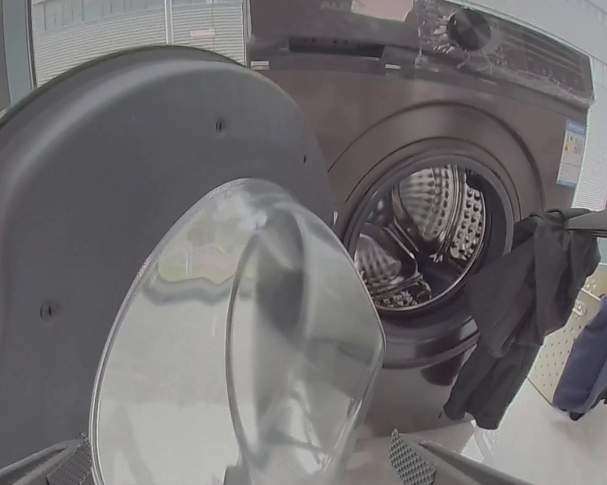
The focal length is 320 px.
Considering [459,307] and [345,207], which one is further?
[459,307]

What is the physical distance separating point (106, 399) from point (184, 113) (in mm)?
143

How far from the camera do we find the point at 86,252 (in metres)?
0.102

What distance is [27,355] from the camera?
3.15 inches

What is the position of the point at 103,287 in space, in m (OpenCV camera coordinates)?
(-0.081, 0.017, 0.112)

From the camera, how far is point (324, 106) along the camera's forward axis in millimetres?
395

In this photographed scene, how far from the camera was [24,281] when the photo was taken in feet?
0.257

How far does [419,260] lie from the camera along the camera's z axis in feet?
2.825

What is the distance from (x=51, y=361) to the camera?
8.9 cm

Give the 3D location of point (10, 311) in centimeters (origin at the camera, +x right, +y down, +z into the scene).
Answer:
(-9.4, 2.0, 7.4)

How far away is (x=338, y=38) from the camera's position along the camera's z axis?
0.358 m

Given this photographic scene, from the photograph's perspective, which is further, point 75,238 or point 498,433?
point 498,433

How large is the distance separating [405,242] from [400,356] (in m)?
0.342

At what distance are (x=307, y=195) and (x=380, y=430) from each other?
601 mm

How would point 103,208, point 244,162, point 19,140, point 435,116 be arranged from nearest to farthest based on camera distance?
point 19,140 < point 103,208 < point 244,162 < point 435,116

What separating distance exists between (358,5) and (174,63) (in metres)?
0.329

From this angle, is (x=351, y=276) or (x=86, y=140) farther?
(x=351, y=276)

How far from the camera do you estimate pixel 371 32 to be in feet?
1.191

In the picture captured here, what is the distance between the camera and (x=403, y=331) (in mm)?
556

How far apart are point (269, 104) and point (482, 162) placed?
0.391m

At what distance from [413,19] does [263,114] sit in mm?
310

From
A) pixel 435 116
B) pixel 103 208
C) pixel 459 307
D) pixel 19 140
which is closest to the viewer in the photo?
pixel 19 140

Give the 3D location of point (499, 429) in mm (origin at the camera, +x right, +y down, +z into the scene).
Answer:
(543, 464, 708)
